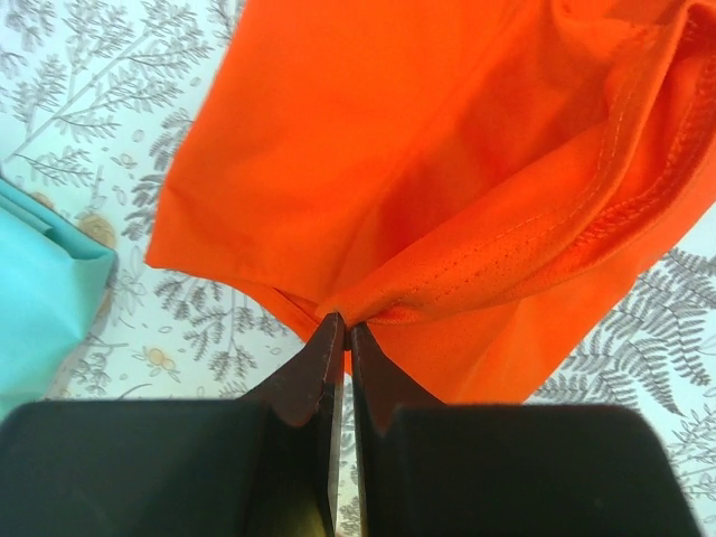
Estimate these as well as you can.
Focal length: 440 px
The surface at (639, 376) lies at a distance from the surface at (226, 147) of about 255 mm.
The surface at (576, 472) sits 30 mm from the camera.
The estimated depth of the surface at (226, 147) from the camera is 229 mm.
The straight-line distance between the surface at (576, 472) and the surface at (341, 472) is 76 mm.
